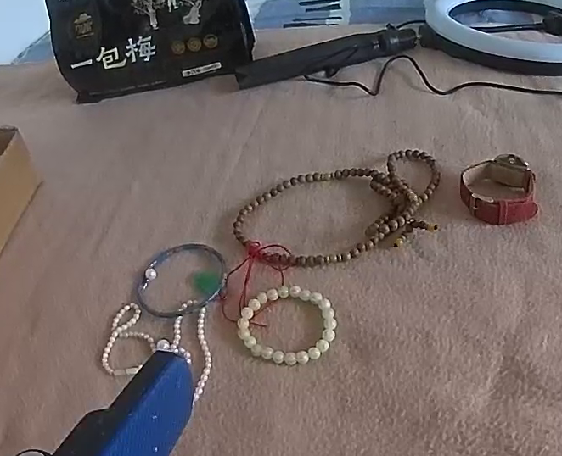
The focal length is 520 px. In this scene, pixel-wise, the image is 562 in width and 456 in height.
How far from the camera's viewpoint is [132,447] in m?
0.09

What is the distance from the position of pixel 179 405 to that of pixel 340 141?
382 millimetres

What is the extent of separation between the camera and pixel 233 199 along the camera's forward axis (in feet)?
1.43

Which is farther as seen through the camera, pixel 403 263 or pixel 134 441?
pixel 403 263

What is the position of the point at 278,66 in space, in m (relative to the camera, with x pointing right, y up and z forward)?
(-0.006, 0.174, 0.550)

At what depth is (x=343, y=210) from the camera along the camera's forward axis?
40.0 centimetres

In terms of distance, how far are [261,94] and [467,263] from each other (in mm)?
307

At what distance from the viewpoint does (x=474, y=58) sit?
1.735 feet

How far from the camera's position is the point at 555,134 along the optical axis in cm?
42.4

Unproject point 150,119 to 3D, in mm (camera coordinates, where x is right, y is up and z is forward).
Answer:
(-146, 115, 553)

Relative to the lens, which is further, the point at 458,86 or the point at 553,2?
the point at 553,2

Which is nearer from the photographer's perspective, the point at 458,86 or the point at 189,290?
the point at 189,290

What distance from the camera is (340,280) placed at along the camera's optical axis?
0.35 metres

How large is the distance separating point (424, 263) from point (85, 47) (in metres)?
0.47

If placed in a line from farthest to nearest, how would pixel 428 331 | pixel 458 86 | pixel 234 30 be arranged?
1. pixel 234 30
2. pixel 458 86
3. pixel 428 331

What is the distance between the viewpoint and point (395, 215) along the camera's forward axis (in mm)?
386

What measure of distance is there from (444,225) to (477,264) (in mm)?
45

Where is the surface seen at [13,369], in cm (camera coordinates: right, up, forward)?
(-20.6, -10.4, 34.6)

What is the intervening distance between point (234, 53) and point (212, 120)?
0.324 feet

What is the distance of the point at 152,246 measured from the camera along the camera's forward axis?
1.350ft

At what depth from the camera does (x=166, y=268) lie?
0.39 meters

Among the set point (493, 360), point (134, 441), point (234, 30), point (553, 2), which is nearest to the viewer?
point (134, 441)

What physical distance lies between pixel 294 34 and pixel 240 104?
0.16 metres
